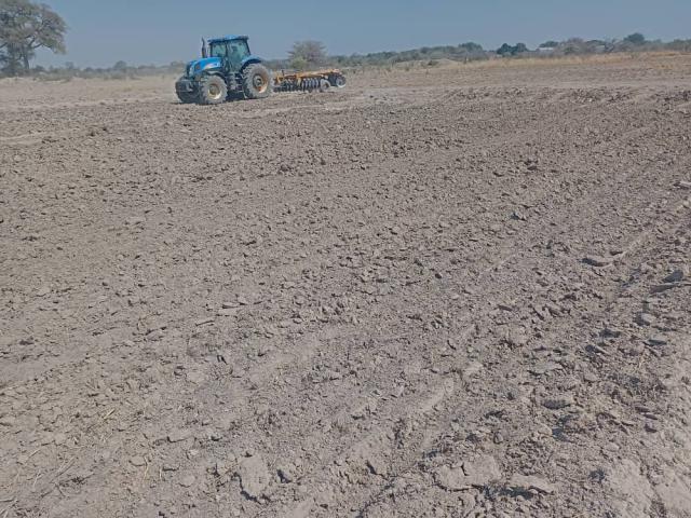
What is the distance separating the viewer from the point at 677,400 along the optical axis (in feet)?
9.80

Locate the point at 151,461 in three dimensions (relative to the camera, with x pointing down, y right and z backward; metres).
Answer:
(1.08, -1.04, -3.07)

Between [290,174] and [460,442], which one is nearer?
[460,442]

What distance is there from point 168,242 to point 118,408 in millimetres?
2673

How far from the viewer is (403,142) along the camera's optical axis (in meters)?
9.85

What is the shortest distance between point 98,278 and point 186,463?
2661 mm

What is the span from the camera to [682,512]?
236 centimetres

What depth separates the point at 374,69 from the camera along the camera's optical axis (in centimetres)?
4700

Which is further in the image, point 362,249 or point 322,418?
point 362,249

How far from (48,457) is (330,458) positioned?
1.55 meters

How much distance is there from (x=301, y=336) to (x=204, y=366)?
71 cm

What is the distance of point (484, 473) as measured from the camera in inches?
106

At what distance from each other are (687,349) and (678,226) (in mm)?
2771

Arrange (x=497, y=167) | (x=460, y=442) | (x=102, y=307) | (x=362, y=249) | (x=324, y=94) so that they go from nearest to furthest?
(x=460, y=442)
(x=102, y=307)
(x=362, y=249)
(x=497, y=167)
(x=324, y=94)

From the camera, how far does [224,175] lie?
8383mm

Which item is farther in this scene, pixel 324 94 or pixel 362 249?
pixel 324 94

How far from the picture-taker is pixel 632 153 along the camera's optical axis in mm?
8383

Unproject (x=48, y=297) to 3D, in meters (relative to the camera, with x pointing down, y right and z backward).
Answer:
(0.32, -2.51, -4.84)

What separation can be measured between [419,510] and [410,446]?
1.65 ft

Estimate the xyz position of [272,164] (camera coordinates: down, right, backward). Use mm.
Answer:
(-1467, -1131, -8891)

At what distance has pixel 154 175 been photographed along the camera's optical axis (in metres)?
8.45

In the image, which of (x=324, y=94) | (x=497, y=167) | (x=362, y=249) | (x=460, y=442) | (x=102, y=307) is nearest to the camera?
(x=460, y=442)

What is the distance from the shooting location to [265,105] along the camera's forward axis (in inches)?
687
